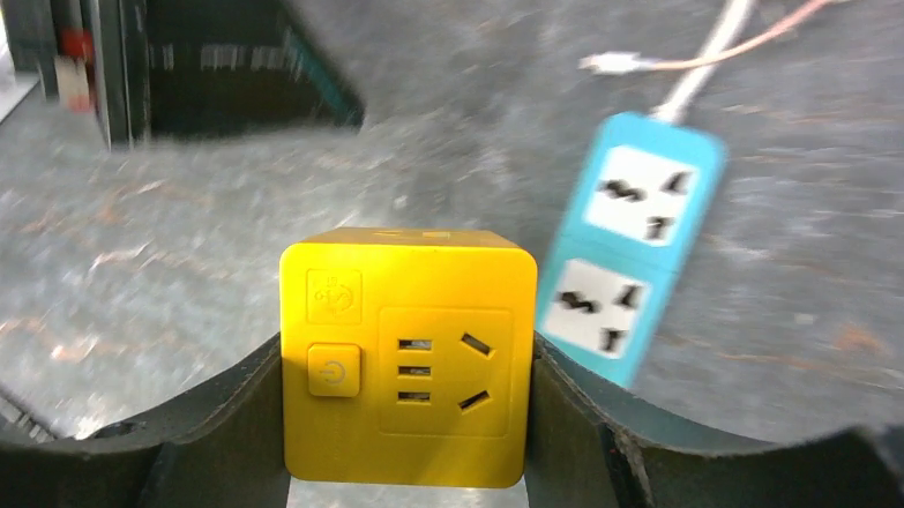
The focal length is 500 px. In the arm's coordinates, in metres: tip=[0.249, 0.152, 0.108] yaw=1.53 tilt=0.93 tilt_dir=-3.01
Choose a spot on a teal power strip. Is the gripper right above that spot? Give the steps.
Teal power strip: at (632, 260)
Spot straight below the gripper: (407, 334)
Gap right in the image ≈ 0.077 m
Gap up in the image ≈ 0.026 m
Image right, in the arm's axes = (cos(yaw), sin(yaw)) = (cos(1.53), sin(1.53)) = (0.041, 0.999)
Image up, in the arm's axes = (-sin(yaw), cos(yaw)) = (-0.999, 0.041)
Move = gap right × image right + gap up × image up = 0.077 × (0.041, 0.999) + 0.026 × (-0.999, 0.041) = (-0.023, 0.078) m
New position = tip + move = (0.249, 0.152) + (-0.023, 0.078) = (0.226, 0.230) m
Length of the move = √((-0.023)² + 0.078²) = 0.081 m
Lined up (within 0.02 m)? 0.081 ≥ 0.02, so no
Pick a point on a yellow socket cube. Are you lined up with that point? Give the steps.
Yellow socket cube: at (405, 364)
Spot straight below the gripper: (407, 334)
Gap right in the image ≈ 0.008 m
Gap up in the image ≈ -0.003 m
Image right, in the arm's axes = (cos(yaw), sin(yaw)) = (cos(1.53), sin(1.53)) = (0.041, 0.999)
Image up, in the arm's axes = (-sin(yaw), cos(yaw)) = (-0.999, 0.041)
Move = gap right × image right + gap up × image up = 0.008 × (0.041, 0.999) + (-0.003) × (-0.999, 0.041) = (0.003, 0.008) m
New position = tip + move = (0.249, 0.152) + (0.003, 0.008) = (0.252, 0.160) m
Length of the move = √(0.003² + 0.008²) = 0.009 m
Lined up (within 0.02 m)? 0.009 < 0.02, so yes
